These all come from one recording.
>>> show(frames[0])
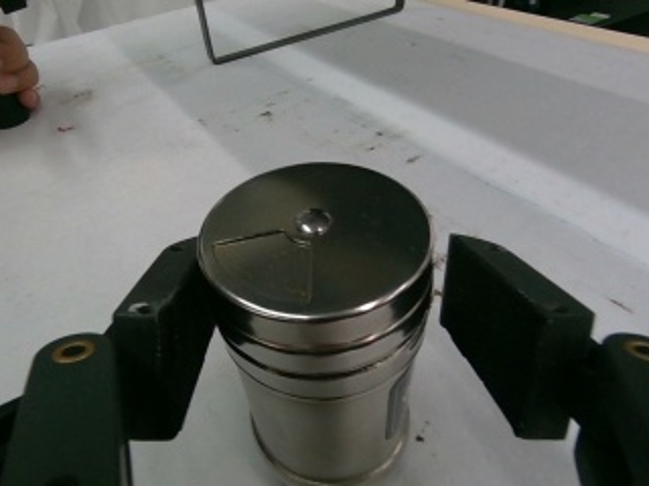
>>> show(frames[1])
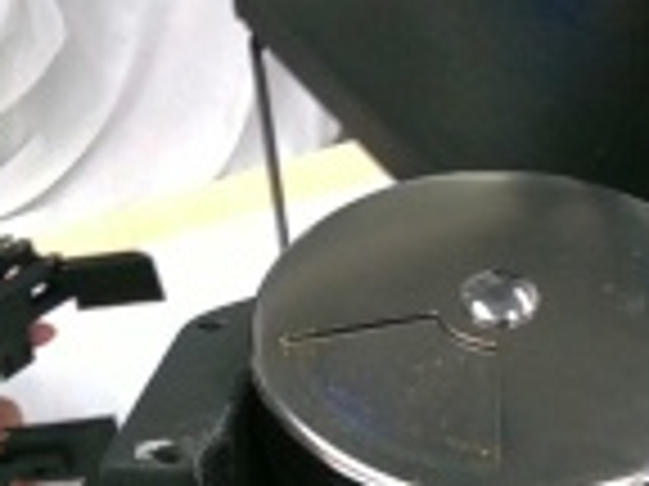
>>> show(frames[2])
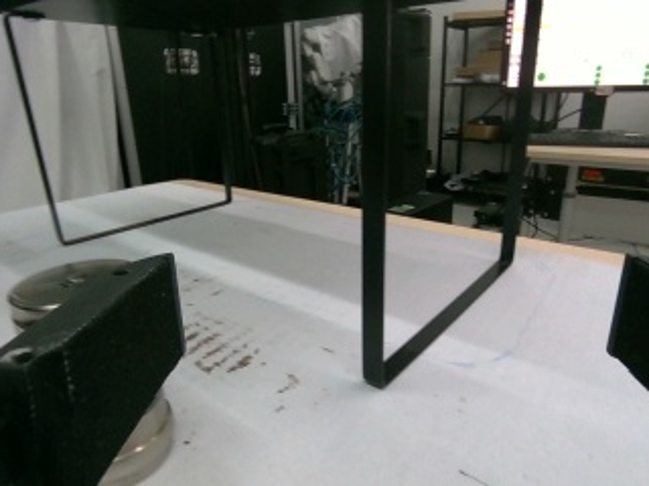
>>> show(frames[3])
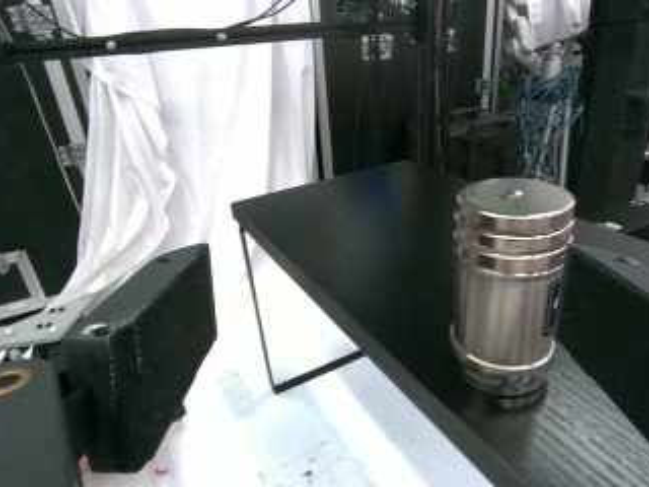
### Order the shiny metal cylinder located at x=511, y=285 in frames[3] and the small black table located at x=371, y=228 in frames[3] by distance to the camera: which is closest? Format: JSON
{"result": "shiny metal cylinder"}

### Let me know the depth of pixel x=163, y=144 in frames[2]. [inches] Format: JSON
{"result_in": 81.0}

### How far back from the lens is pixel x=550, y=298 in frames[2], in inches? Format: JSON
{"result_in": 11.6}

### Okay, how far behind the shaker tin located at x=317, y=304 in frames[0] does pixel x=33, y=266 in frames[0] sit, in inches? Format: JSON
{"result_in": 4.9}

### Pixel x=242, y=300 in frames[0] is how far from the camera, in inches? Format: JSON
{"result_in": 2.5}

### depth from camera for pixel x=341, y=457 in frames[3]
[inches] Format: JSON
{"result_in": 16.0}

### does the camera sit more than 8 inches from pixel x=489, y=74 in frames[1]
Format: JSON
{"result": true}

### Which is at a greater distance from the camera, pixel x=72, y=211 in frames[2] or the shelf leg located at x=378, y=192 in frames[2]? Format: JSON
{"result": "pixel x=72, y=211 in frames[2]"}

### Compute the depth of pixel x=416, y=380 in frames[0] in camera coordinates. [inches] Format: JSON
{"result_in": 5.6}

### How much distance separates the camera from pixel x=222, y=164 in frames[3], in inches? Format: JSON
{"result_in": 74.1}

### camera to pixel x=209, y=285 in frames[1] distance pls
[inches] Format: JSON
{"result_in": 23.1}

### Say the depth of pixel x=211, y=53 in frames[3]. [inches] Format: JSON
{"result_in": 67.1}

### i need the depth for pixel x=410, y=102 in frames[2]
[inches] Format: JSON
{"result_in": 96.1}

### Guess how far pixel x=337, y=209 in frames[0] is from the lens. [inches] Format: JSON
{"result_in": 3.0}

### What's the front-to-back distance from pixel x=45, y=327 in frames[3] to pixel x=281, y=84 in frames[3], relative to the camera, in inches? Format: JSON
{"result_in": 58.0}

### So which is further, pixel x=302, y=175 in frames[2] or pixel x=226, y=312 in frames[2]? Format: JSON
{"result": "pixel x=302, y=175 in frames[2]"}

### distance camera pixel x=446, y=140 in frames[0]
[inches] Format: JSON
{"result_in": 9.7}

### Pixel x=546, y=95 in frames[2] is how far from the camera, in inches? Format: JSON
{"result_in": 109.4}

